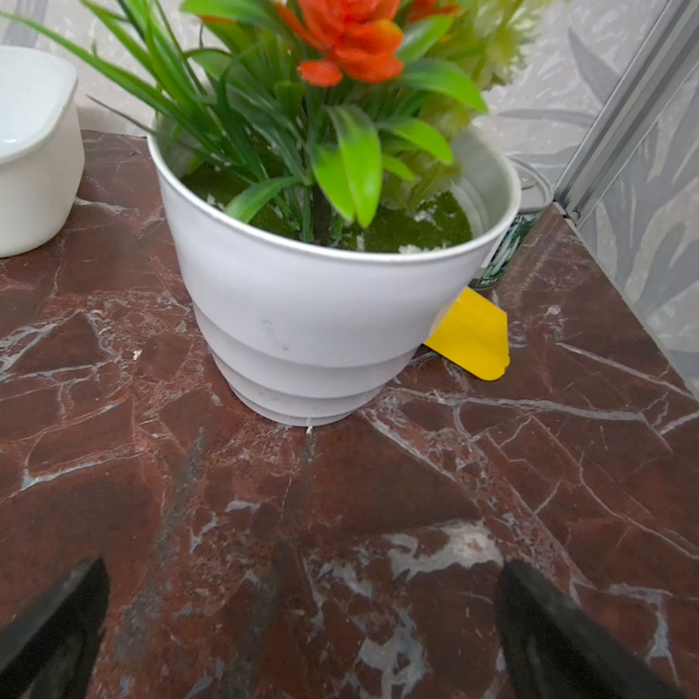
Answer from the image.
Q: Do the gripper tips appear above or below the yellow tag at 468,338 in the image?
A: below
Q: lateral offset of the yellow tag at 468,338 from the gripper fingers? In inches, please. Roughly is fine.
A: right 4
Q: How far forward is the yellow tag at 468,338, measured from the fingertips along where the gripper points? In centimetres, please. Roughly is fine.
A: 16
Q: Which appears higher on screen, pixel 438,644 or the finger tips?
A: the finger tips
